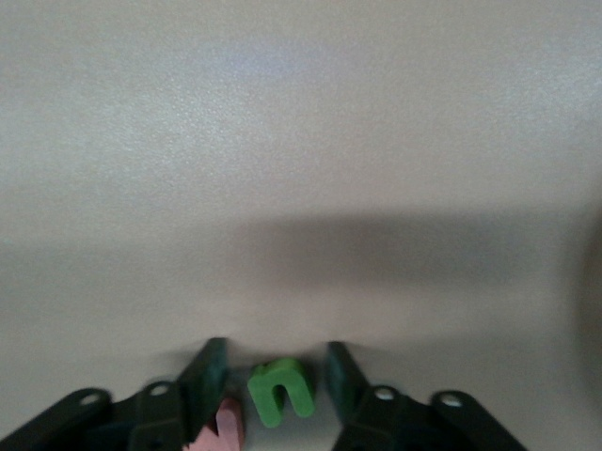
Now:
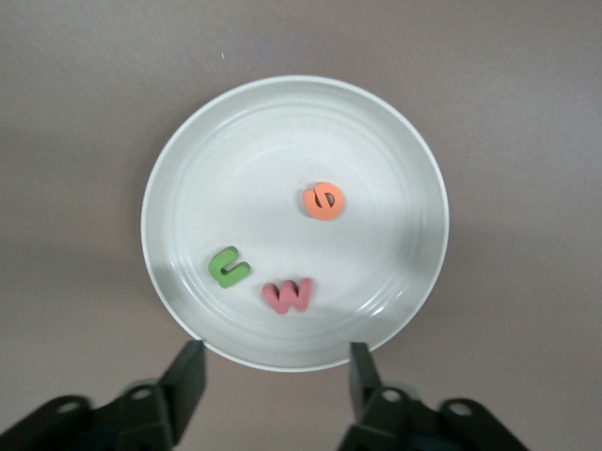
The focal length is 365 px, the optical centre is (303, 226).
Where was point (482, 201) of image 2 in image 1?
out of view
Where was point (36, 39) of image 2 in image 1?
[408, 103]
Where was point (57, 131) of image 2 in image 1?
[451, 230]
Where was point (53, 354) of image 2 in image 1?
out of view
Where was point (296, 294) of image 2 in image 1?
out of view
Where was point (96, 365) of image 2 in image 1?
out of view
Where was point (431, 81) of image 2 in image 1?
out of view
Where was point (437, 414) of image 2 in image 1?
on the gripper
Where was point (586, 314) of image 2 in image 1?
out of view
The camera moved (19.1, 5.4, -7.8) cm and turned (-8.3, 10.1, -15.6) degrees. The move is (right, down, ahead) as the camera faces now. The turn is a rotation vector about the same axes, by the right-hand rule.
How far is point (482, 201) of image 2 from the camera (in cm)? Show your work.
Same point in image 1: out of view, so can't triangulate
Depth ≈ 26.7 cm
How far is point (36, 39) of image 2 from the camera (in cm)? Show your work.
Same point in image 1: (408, 103)
Lens distortion: small
With the camera's turn undone = (408, 103) rotated by (8.3, -10.1, 15.6) degrees = (382, 73)
Shift in x = 382 - 36 = 346 px
Pixels from centre = 382 - 303 = 79 px
Depth = (focal length × move right - pixels from centre × move ahead) / shift = (365 × 19.1 - 79 × (-7.8)) / 346 = (6971.5 - (-616.2)) / 346 = 7587.7 / 346 = 21.9 cm
